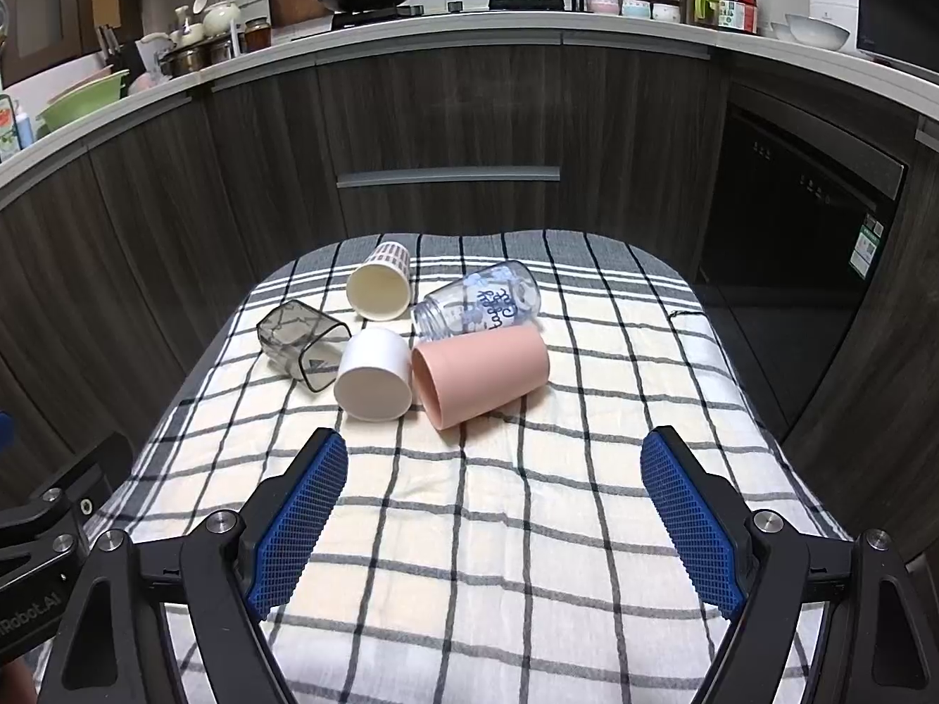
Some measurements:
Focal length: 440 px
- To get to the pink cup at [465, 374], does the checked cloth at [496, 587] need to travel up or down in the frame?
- up
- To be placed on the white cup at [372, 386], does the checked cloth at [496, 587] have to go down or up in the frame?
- up
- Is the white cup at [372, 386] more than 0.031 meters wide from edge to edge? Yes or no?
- yes
